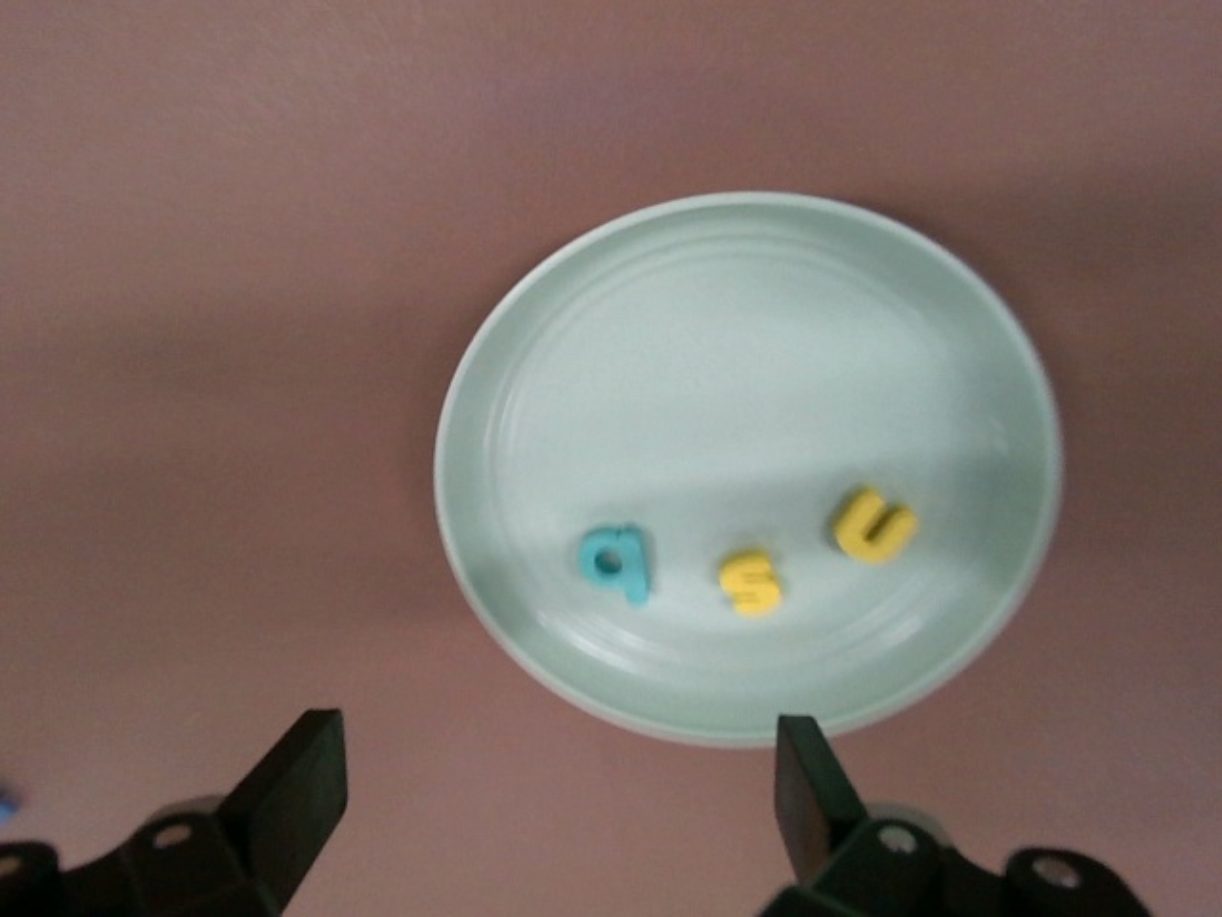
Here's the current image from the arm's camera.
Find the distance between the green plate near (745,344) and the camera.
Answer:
It's about 23.9 cm away.
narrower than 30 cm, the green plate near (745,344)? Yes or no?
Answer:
yes
